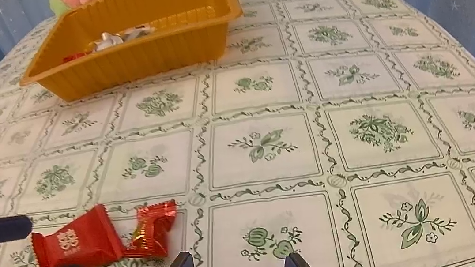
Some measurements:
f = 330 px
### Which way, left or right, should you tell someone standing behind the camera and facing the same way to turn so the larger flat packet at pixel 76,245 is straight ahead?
left

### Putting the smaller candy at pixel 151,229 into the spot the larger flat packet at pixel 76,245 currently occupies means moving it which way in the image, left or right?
left

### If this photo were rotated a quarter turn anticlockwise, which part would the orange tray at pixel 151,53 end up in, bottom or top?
bottom

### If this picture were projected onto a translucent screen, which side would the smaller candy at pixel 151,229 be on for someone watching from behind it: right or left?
right

